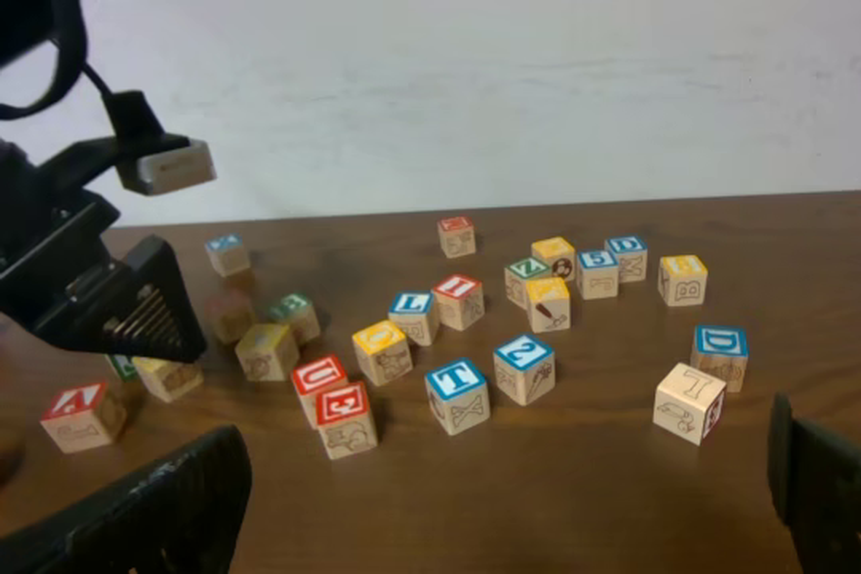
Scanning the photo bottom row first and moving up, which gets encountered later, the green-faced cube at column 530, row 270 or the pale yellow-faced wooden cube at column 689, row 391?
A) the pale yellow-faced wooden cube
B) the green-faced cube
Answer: B
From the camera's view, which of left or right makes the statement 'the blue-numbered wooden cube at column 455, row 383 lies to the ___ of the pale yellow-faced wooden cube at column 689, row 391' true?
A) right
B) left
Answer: B
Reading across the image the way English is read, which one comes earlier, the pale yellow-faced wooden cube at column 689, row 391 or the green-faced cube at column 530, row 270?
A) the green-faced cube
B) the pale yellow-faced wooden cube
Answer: A
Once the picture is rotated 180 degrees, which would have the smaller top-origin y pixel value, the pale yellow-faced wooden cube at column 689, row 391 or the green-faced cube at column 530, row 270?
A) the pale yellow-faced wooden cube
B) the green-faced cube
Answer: A
